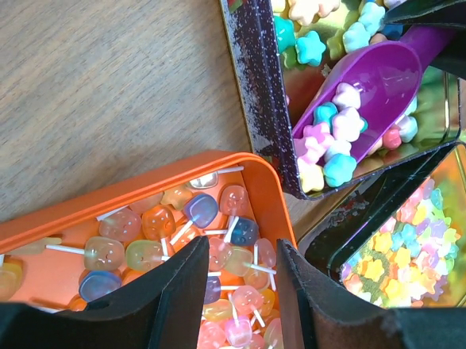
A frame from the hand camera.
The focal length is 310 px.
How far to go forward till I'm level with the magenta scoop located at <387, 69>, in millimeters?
About 122 mm along the axis.
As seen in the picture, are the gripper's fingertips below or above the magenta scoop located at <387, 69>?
The gripper's fingertips appear below the magenta scoop located at <387, 69> in the picture.
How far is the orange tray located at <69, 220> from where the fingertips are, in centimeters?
Roughly 7.8 cm.
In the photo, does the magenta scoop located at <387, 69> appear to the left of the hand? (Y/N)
N.
